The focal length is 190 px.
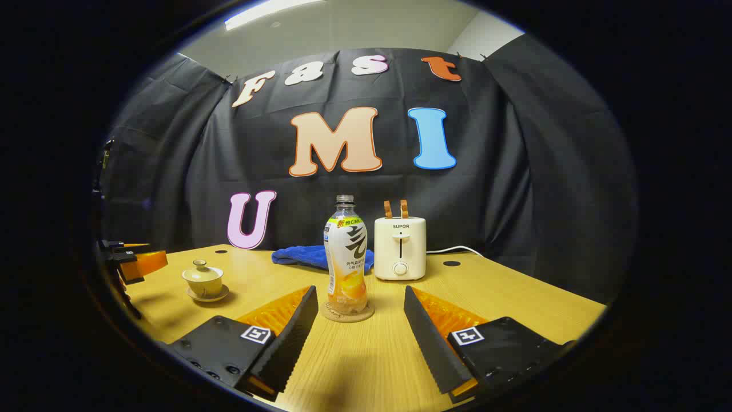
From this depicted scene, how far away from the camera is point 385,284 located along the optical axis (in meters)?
0.41

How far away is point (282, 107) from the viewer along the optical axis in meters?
0.75

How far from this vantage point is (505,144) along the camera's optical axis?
55.9 cm

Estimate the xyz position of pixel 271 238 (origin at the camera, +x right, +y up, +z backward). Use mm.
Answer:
(-446, -150, -767)

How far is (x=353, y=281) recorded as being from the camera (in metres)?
0.26

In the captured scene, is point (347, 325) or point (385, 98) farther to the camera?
point (385, 98)

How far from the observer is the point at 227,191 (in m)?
0.77

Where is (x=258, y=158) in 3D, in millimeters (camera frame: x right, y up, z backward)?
(-543, 297, -770)

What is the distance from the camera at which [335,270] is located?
25.5 cm

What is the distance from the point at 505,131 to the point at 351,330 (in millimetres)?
921

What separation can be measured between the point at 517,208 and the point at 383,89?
0.83 meters

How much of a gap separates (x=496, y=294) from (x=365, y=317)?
27.5 cm

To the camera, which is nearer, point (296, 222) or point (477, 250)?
point (477, 250)

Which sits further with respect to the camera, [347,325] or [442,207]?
[442,207]

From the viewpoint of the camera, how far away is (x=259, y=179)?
0.77 meters

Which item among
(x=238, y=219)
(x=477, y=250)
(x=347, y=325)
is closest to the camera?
(x=347, y=325)

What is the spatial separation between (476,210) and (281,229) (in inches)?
32.65

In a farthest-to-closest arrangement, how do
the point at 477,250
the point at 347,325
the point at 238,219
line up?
the point at 238,219, the point at 477,250, the point at 347,325

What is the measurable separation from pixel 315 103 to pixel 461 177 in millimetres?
762

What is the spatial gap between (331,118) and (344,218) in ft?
2.23

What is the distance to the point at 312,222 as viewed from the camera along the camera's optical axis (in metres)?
0.75

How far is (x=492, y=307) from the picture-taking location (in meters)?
0.23

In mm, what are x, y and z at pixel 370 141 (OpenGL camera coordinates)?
(14, 316, -689)
